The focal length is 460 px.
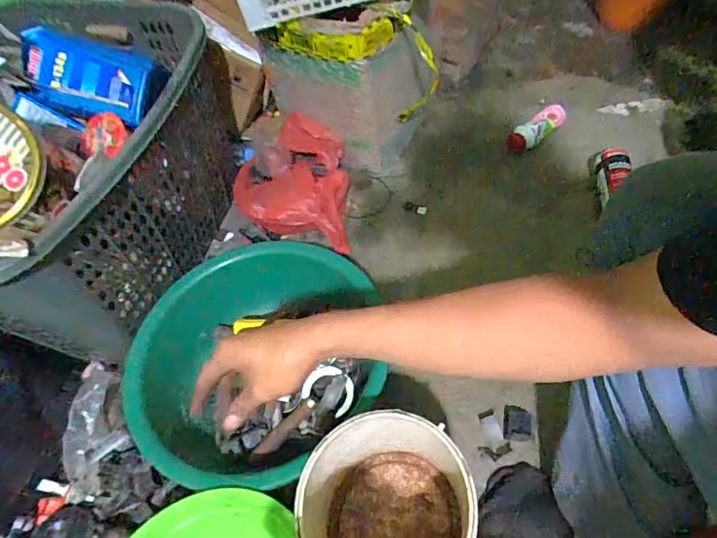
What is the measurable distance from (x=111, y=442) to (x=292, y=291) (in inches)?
13.18

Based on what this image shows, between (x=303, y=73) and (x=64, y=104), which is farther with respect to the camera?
(x=303, y=73)

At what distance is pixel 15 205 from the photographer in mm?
493

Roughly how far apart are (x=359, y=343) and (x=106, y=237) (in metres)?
0.408

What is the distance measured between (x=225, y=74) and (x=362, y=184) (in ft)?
1.076

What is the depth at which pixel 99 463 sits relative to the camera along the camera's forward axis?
0.659m

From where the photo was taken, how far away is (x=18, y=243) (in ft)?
1.628

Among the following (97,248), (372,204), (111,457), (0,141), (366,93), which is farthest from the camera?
(372,204)

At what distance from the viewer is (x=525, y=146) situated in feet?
2.975

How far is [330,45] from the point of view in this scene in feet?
2.336

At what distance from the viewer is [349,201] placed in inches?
35.43

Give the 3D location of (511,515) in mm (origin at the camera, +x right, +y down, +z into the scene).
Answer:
(198, 317, 571)

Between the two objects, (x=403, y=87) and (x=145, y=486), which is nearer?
(x=145, y=486)

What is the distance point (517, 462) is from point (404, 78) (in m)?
0.652

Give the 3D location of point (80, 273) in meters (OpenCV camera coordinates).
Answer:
(-0.342, 0.005, 0.596)

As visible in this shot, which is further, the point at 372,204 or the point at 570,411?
the point at 372,204

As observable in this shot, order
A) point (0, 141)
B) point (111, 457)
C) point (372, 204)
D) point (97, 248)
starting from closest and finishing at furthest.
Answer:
point (0, 141) → point (97, 248) → point (111, 457) → point (372, 204)

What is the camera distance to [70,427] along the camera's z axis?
696mm

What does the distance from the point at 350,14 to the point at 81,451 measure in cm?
76.1

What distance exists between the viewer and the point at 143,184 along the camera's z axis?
656 mm

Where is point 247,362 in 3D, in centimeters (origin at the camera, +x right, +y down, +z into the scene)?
(-9.9, 8.4, 42.2)

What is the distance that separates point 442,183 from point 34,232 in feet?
2.276

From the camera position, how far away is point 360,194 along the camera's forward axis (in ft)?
2.989
